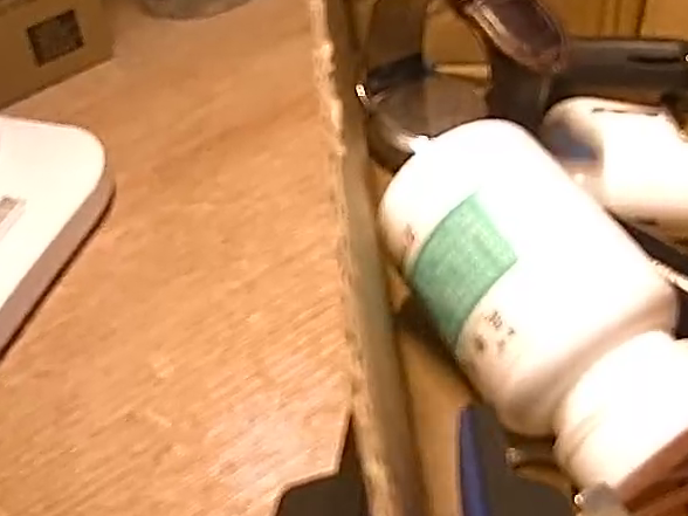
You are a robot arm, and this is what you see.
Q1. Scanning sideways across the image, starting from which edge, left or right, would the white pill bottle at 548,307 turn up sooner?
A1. Right.

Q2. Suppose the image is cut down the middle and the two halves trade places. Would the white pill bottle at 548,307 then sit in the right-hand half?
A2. No.

